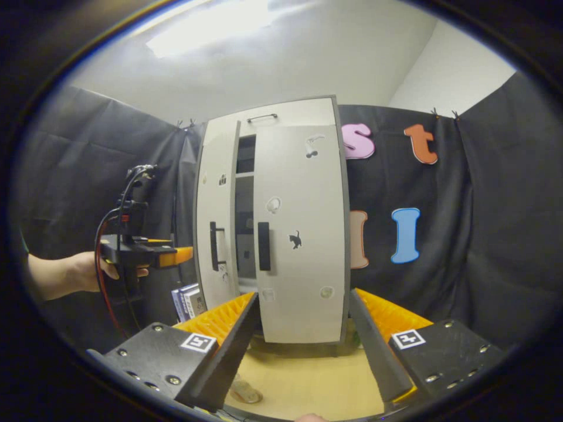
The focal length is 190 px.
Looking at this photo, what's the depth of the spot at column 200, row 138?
Approximately 1098 mm.
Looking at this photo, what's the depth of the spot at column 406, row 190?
Approximately 759 mm.
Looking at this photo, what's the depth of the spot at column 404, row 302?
Approximately 717 mm.
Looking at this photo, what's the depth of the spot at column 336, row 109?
Approximately 544 mm.
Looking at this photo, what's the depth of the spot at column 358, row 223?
Approximately 813 mm.
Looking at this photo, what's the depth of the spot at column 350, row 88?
Approximately 1711 mm.
